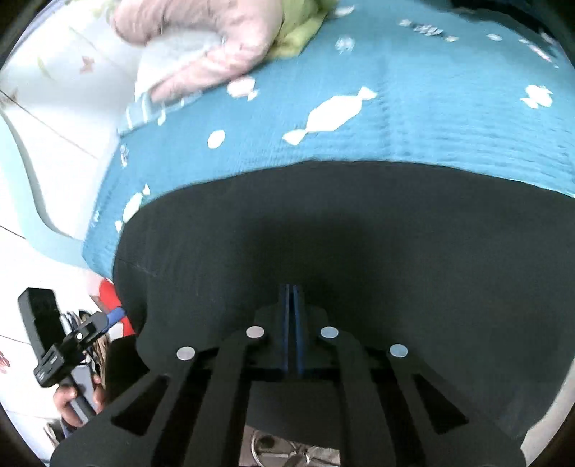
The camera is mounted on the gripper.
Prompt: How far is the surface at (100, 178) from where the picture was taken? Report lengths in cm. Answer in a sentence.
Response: Looking through the camera, the surface at (100, 178) is about 62 centimeters away.

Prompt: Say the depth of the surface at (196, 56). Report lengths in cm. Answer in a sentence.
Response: Relative to the camera, the surface at (196, 56) sits at a depth of 38 centimeters.

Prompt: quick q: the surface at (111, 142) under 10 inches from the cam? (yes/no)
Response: no

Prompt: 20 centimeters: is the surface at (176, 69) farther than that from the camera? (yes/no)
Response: yes

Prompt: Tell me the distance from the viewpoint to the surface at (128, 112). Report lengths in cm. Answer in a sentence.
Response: From the viewpoint of this photo, the surface at (128, 112) is 56 centimeters away.

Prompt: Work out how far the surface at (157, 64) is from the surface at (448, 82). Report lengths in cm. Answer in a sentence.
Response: A straight line from the surface at (157, 64) to the surface at (448, 82) would be 73 centimeters long.

